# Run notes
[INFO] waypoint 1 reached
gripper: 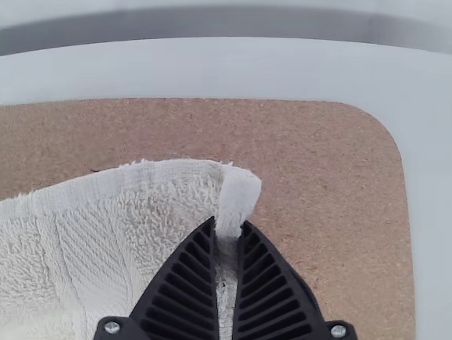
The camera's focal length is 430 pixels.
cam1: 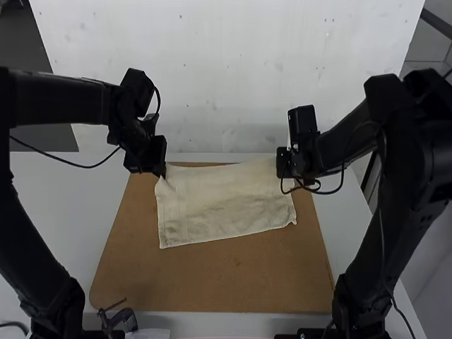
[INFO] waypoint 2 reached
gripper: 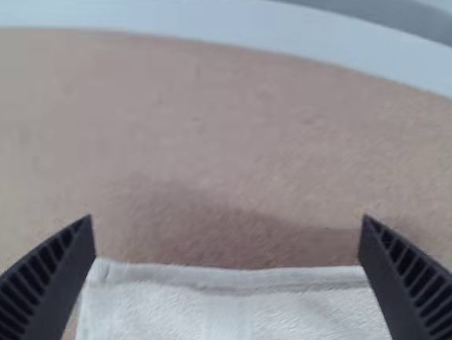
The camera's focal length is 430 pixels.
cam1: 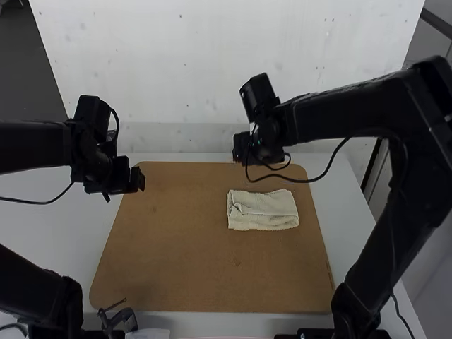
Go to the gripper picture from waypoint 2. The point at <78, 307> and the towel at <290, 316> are 13.4 cm apart.
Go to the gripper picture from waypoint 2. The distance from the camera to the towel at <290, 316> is 24.7 cm.
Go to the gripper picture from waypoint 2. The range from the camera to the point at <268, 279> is 25.9 cm.
